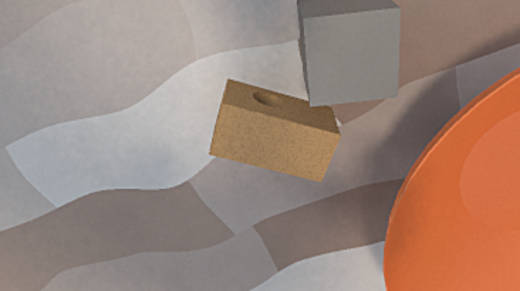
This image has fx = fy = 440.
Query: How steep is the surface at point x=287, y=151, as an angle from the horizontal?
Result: About 0 degrees.
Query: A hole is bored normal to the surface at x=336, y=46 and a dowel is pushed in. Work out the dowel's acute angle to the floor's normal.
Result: About 0 degrees.
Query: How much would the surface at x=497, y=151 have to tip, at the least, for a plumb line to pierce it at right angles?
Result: About 0 degrees.
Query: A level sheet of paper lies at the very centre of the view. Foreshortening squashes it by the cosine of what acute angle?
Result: About 30 degrees.
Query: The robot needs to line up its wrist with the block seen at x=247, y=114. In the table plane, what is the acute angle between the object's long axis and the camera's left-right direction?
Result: About 16 degrees.
